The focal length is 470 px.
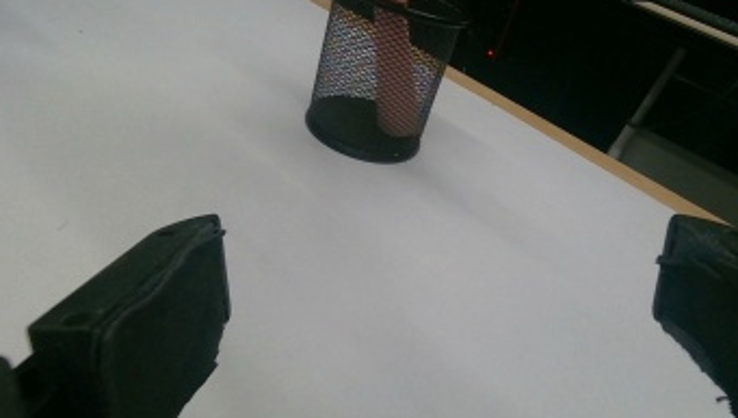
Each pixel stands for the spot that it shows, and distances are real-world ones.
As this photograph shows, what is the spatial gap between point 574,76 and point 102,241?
5.490 ft

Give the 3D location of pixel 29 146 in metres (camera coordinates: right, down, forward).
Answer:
(-0.161, -0.030, 0.233)

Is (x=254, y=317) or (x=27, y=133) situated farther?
(x=27, y=133)

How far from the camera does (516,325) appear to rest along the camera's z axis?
223 mm

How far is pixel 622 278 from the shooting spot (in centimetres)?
27.9

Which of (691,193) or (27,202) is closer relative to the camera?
(27,202)

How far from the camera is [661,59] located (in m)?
1.380

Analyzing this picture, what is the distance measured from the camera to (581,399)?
0.197 metres

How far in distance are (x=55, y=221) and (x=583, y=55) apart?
5.492 ft

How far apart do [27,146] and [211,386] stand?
15.7 centimetres

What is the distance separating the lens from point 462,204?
29.6cm

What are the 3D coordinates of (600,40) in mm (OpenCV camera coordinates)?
(766, -558, 1491)

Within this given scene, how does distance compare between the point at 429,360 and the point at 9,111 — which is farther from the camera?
the point at 9,111

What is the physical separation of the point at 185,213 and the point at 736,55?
113.8cm

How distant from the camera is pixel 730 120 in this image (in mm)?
1400

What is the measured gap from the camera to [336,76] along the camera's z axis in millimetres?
289

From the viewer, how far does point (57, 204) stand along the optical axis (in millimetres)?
208

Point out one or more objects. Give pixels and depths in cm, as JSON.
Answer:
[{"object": "cup", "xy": [377, 72], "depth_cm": 27.6}]
